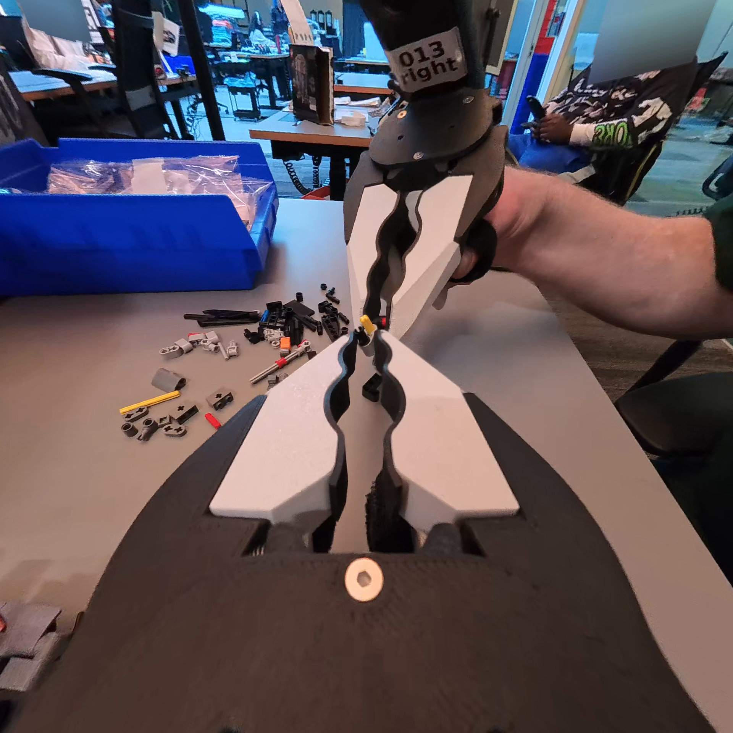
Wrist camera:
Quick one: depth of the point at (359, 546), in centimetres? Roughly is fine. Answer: 17
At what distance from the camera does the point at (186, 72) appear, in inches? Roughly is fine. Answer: 104
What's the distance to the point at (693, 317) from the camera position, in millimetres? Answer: 267
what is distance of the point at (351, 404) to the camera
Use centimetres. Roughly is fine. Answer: 24
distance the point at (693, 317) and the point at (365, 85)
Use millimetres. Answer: 2662
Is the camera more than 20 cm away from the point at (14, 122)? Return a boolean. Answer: True
